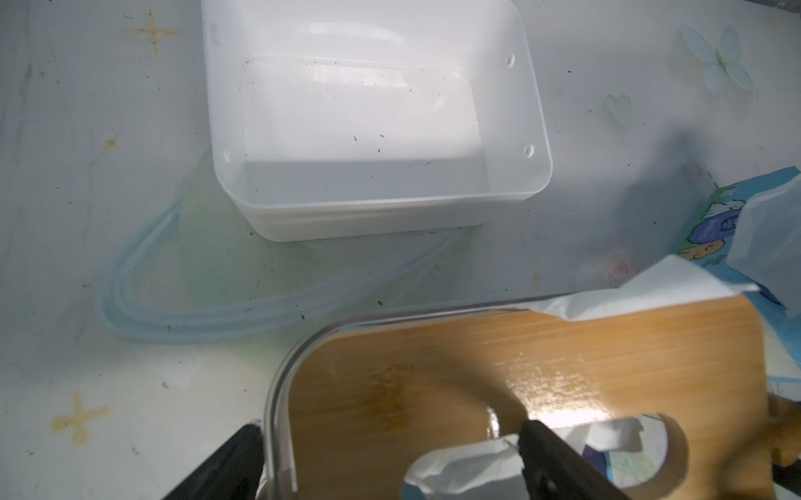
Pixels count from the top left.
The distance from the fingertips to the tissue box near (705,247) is 315 millimetres.
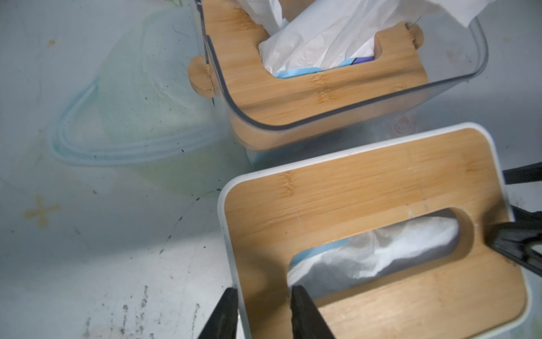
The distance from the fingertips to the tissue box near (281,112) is 99 millimetres.
